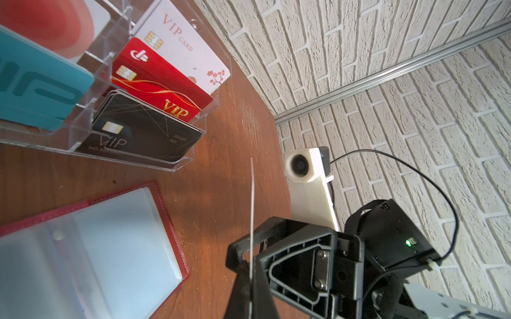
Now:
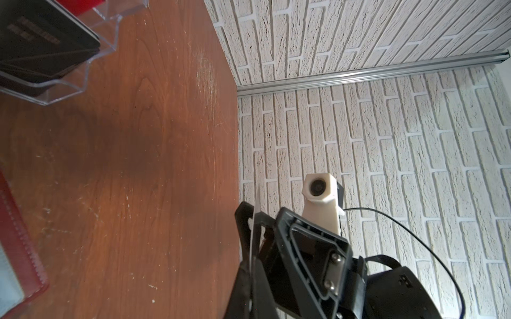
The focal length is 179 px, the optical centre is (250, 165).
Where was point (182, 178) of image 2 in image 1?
[245, 203]
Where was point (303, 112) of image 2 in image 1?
[342, 122]
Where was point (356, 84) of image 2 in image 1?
[395, 80]
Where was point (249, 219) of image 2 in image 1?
moved
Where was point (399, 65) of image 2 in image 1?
[443, 47]
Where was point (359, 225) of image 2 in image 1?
[439, 229]
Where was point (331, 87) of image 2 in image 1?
[367, 90]
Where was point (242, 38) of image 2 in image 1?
[271, 79]
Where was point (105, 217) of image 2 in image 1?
[206, 235]
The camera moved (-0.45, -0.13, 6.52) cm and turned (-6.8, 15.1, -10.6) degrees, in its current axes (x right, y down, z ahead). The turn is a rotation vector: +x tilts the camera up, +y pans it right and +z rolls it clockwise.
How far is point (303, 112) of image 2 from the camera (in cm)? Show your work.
In image 1: (342, 122)
Lens distortion: small
Corrected for the turn = (342, 122) rotated by (6.8, -15.1, 10.6) degrees = (298, 117)
Parallax in x = 298 - 303 = -5 px, too small to triangulate
Depth by eye ~ 72.3 cm
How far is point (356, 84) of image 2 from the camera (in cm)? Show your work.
In image 1: (395, 80)
Lens distortion: small
Corrected for the turn = (395, 80) rotated by (6.8, -15.1, 10.6) degrees = (347, 91)
Parallax in x = 347 - 356 = -9 px, too small to triangulate
Depth by eye ~ 70.5 cm
